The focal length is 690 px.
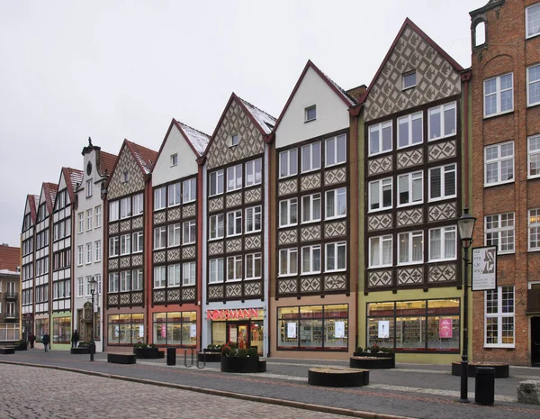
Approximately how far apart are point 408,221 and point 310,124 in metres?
8.52

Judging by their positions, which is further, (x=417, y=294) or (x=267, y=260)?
(x=267, y=260)

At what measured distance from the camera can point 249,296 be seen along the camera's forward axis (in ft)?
133

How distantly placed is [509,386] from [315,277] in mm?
17383

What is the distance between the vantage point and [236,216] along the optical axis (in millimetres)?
42000

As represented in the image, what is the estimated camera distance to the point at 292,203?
38438 millimetres

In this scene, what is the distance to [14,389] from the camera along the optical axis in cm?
2091

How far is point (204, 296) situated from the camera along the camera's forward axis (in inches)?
1731

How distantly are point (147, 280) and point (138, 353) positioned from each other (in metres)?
12.1

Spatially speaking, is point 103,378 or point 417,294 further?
point 417,294

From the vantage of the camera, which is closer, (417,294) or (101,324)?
(417,294)

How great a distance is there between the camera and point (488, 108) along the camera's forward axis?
3030cm

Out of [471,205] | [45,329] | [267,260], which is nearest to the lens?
[471,205]

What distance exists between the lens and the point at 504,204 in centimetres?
2936

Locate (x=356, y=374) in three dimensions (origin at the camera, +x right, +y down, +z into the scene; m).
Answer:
(2.58, 4.90, 20.41)

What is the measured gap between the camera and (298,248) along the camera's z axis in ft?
124

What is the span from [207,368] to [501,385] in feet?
44.1

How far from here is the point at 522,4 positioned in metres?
29.8

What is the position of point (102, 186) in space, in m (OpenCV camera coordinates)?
(-13.62, -1.90, 55.66)

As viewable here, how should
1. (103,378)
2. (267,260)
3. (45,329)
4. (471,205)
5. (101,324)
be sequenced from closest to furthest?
(103,378), (471,205), (267,260), (101,324), (45,329)

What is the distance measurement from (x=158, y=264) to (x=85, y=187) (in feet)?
46.7

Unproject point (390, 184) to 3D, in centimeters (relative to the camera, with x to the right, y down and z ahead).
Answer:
(590, -124, 3366)

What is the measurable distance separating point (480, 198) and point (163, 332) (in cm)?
2533
